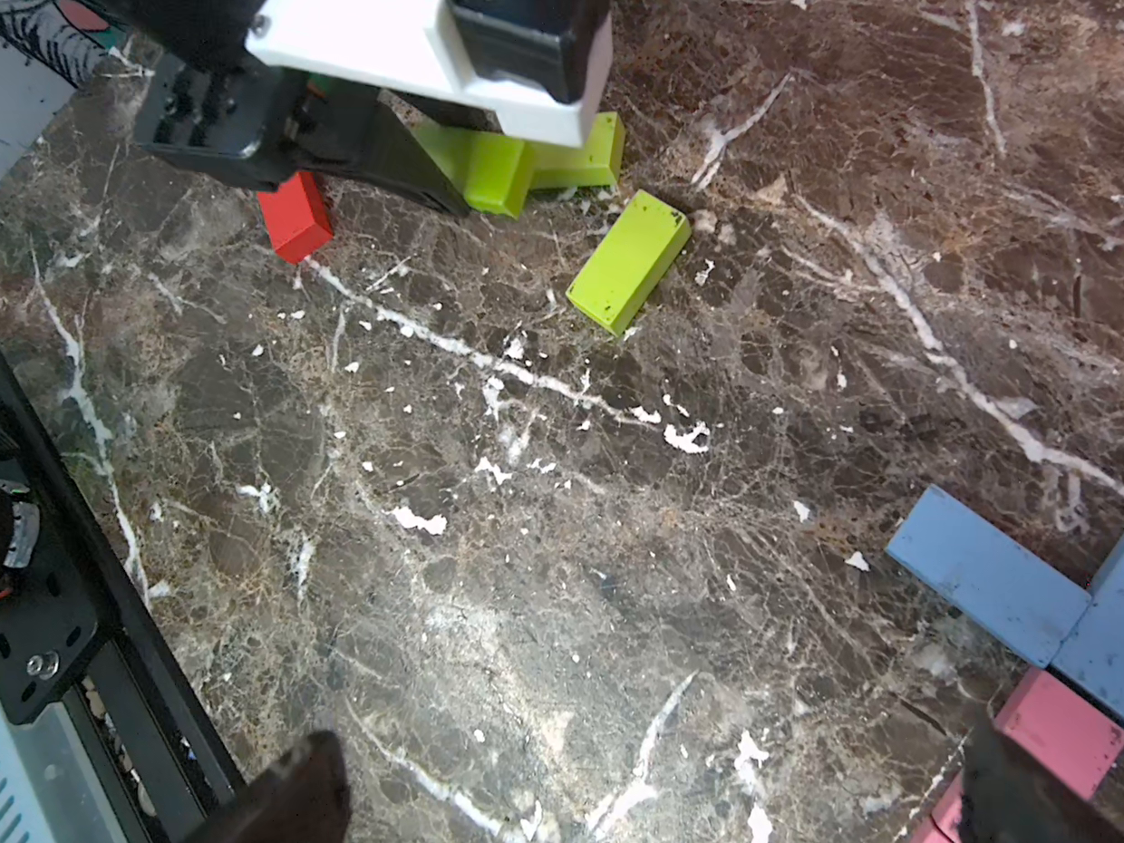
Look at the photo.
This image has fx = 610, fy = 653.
1. If this photo were turned upside down, would the lime green block at pixel (648, 236) show up to the right or left of the red block at pixel (297, 218)?
left
2. Suppose the camera were aimed squarely at the red block at pixel (297, 218). Which way, left or right, should it pan to center the lime green block at pixel (648, 236)?
right
